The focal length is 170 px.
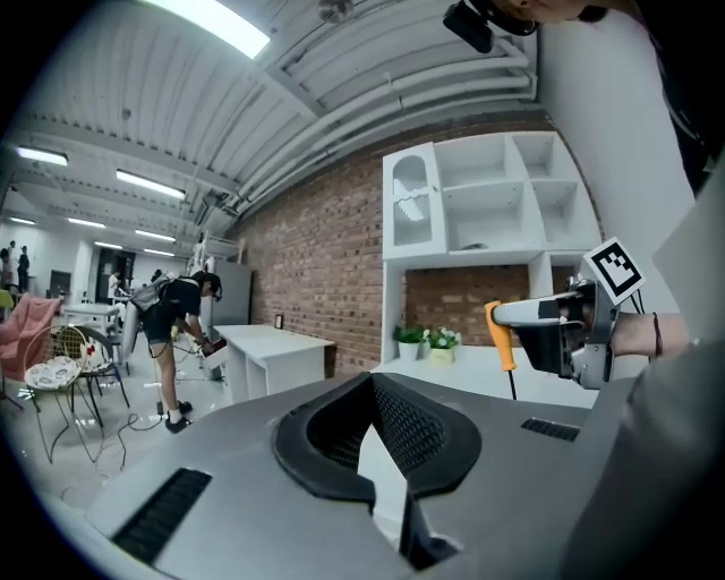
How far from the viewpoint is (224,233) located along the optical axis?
10.601 feet

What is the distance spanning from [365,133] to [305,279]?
1449 mm

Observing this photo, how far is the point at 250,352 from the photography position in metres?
0.836

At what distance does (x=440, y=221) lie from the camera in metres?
0.688

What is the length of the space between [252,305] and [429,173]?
2.453 meters

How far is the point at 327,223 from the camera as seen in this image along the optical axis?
4.872ft

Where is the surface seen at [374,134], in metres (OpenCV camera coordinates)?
(0.066, -1.447, 1.273)

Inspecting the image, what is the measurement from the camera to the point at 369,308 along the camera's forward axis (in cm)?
119.8

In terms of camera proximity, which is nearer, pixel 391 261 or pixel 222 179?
pixel 391 261

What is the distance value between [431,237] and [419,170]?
386mm

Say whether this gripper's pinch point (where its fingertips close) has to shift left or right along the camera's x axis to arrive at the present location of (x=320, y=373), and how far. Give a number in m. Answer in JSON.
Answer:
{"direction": "left", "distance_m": 0.353}

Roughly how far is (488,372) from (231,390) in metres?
1.956

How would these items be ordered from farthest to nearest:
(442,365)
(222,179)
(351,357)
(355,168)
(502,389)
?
(222,179) > (355,168) > (351,357) > (442,365) > (502,389)

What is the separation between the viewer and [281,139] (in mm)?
1518

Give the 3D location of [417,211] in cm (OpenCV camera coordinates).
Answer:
(23.9, -37.2, 75.8)

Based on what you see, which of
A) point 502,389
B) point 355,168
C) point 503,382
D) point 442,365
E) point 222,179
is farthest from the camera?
point 222,179

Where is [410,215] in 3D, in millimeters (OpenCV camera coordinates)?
(208, -354, 773)

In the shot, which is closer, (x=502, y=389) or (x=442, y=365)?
(x=502, y=389)

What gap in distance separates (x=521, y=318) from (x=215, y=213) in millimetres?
3952

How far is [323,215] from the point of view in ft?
5.027

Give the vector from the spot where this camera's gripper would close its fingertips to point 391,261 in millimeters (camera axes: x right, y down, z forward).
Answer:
(111, -193, 724)

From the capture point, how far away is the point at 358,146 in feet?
4.668

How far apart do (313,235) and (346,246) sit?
44.6 centimetres

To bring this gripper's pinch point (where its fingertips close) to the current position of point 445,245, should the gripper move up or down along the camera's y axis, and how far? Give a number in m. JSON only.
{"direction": "up", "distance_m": 0.238}

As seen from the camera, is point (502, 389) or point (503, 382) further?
point (503, 382)

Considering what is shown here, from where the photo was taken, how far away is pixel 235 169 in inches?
71.68

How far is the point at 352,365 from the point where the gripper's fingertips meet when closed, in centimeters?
122.9
